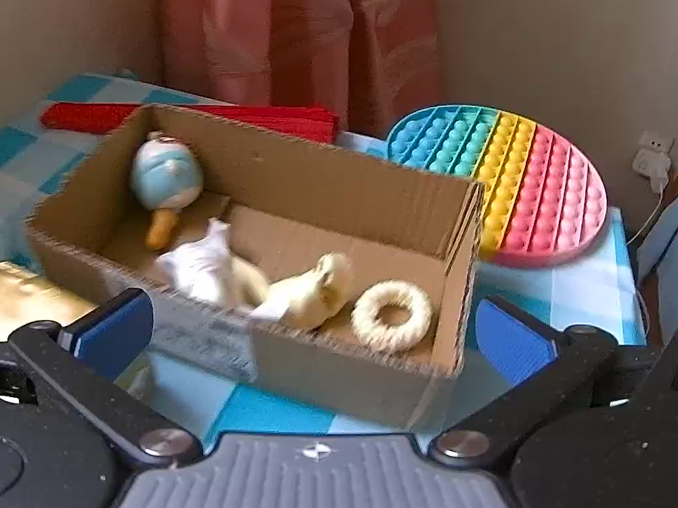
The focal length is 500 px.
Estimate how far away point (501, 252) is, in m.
0.332
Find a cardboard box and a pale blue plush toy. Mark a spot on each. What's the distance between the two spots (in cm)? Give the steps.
Cardboard box: at (294, 202), depth: about 33.9 cm
Pale blue plush toy: at (166, 175), depth: about 30.8 cm
Difference in the image plane: about 8.2 cm
Depth difference = 33.9 - 30.8 = 3.1 cm
Total distance = sqrt(difference in the image plane^2 + depth difference^2) = sqrt(8.2^2 + 3.1^2) = 8.8 cm
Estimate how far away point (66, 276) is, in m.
0.237
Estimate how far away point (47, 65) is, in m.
0.467
